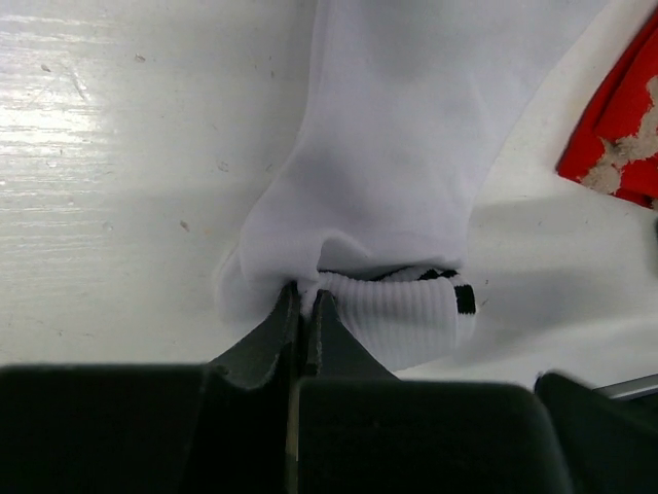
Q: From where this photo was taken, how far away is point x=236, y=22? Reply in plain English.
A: The z-distance from the camera to point x=236, y=22 is 4.1 inches.
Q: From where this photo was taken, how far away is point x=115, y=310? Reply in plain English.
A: The z-distance from the camera to point x=115, y=310 is 5.6 inches.
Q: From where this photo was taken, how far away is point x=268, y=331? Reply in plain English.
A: The z-distance from the camera to point x=268, y=331 is 3.9 inches.
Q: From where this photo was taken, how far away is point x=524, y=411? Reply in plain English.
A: The z-distance from the camera to point x=524, y=411 is 1.3 inches.
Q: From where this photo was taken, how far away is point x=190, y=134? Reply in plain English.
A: The z-distance from the camera to point x=190, y=134 is 4.6 inches.
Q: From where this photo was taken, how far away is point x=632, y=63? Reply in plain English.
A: The z-distance from the camera to point x=632, y=63 is 5.5 inches.
